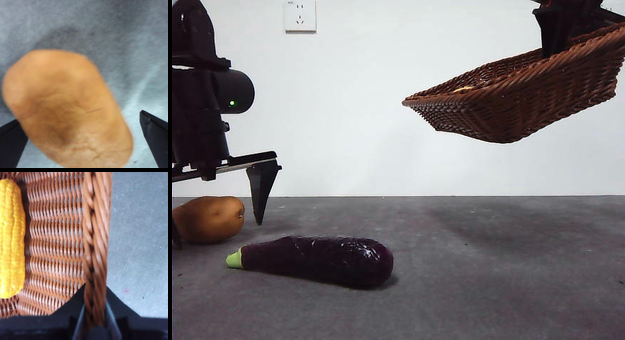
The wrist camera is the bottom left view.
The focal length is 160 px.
### please estimate depth for the yellow corn at (4, 238)
Measure in cm. Digits only.
20

### Give me the depth of the spot at pixel (65, 243). Measure in cm. Digits only.
18

### Which one is closer up, the spot at pixel (54, 253) or the spot at pixel (99, 184)?
spot at pixel (99, 184)

### does the spot at pixel (33, 279) sit closer to the lens than the spot at pixel (96, 326) does
(Y/N)
N.

### What's the distance between the yellow corn at (4, 238) and the spot at pixel (165, 310)? Measure in cm. Digits only.
32

